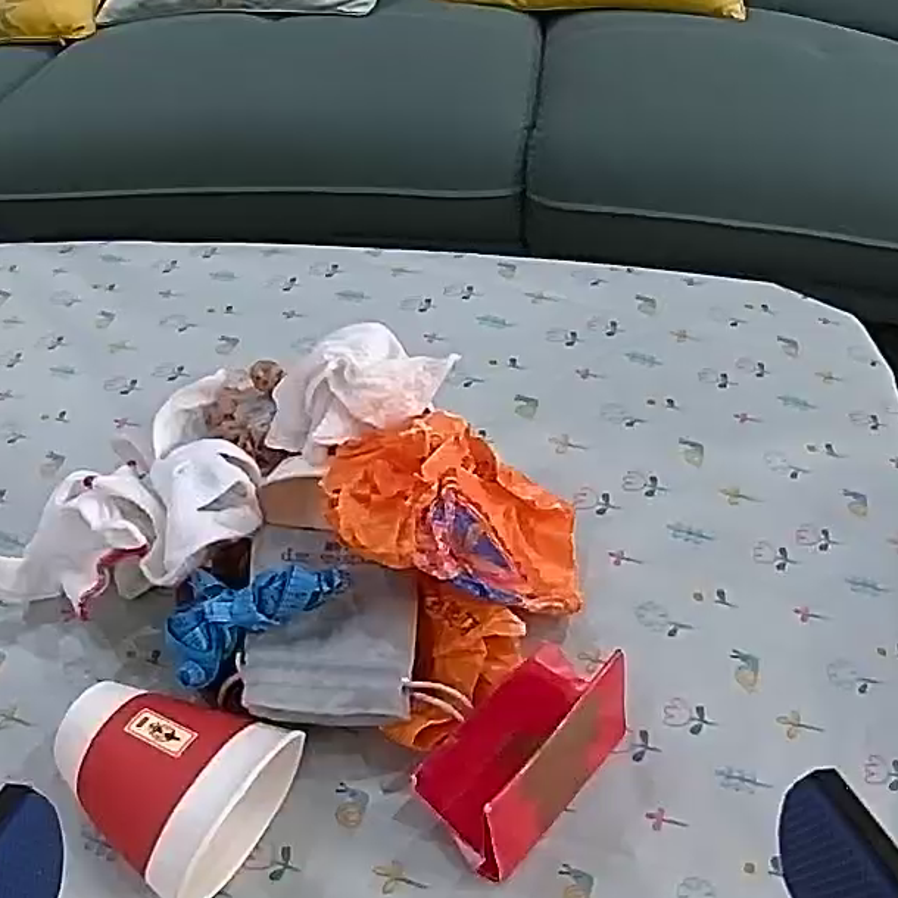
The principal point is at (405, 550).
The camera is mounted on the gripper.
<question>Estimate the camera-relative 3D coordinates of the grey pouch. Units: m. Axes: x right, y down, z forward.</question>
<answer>[-0.034, 0.062, 0.371]</answer>
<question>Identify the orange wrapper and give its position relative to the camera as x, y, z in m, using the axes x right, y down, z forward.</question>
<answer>[0.017, 0.001, 0.390]</answer>
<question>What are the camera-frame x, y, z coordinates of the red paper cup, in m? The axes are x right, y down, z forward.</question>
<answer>[-0.091, 0.101, 0.328]</answer>
